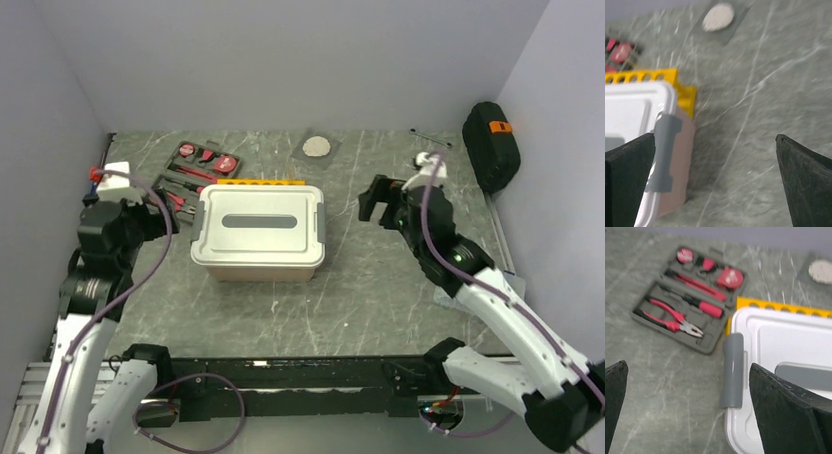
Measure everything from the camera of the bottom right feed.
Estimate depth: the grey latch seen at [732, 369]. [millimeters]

279 millimeters

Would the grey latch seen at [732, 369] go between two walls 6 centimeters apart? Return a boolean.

True

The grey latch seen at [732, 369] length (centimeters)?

10.4 centimeters

